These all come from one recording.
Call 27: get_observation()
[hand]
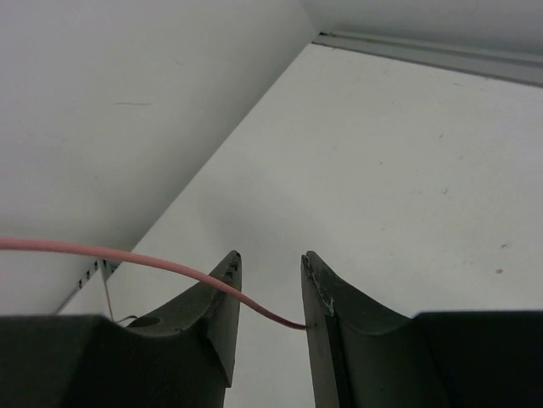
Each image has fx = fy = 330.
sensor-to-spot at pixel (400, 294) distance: 36 centimeters
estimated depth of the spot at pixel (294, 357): 40 centimeters
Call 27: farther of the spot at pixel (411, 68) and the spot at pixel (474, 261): the spot at pixel (411, 68)
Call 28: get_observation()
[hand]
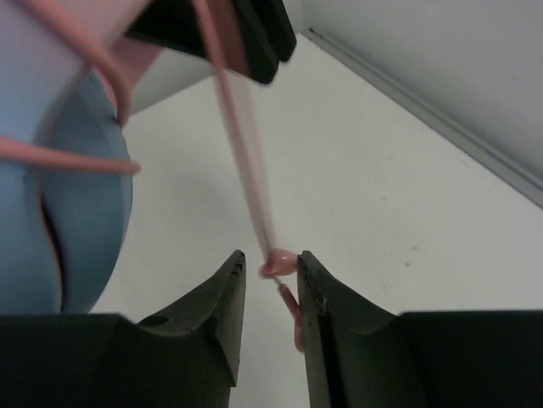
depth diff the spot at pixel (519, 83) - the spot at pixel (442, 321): 44 centimeters
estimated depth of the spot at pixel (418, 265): 44 centimeters
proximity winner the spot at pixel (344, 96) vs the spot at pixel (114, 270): the spot at pixel (114, 270)
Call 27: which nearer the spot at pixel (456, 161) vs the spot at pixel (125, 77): the spot at pixel (456, 161)
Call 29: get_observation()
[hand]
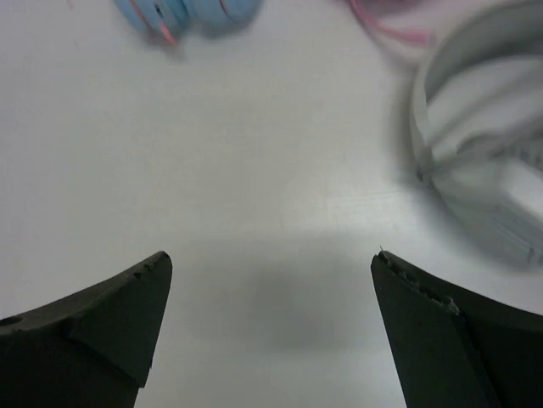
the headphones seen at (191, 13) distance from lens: 32 centimeters
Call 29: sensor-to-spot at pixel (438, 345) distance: 9 centimeters
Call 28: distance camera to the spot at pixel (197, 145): 62 centimeters
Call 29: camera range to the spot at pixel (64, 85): 36 centimeters
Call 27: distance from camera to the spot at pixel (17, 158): 64 centimeters
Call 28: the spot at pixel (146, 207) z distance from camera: 56 centimeters
